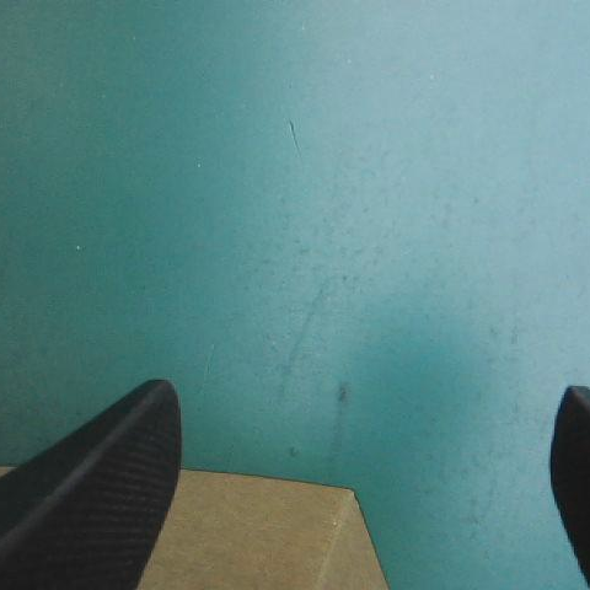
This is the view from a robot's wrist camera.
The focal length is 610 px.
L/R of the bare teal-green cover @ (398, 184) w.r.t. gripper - right
